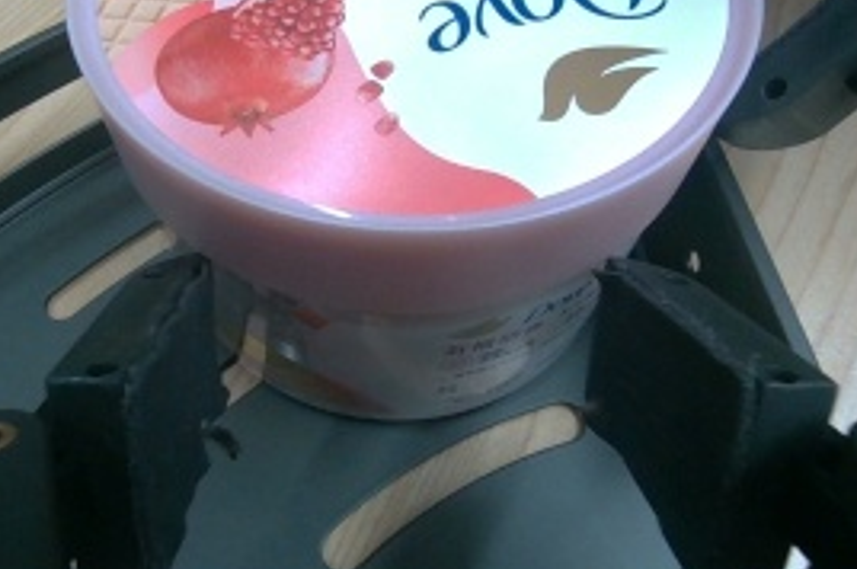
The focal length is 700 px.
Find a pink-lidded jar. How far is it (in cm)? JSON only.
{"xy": [414, 116], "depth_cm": 7.2}
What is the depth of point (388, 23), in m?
0.078
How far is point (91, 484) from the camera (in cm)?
6.7
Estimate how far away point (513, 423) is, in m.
0.138
